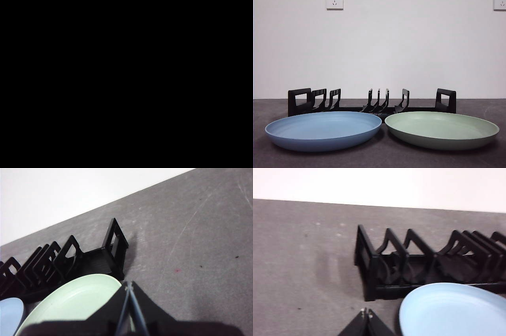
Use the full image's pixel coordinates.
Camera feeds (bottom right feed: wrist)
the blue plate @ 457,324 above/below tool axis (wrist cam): 104 mm down.
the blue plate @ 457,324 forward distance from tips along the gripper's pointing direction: 147 mm.
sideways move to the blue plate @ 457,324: 129 mm right.
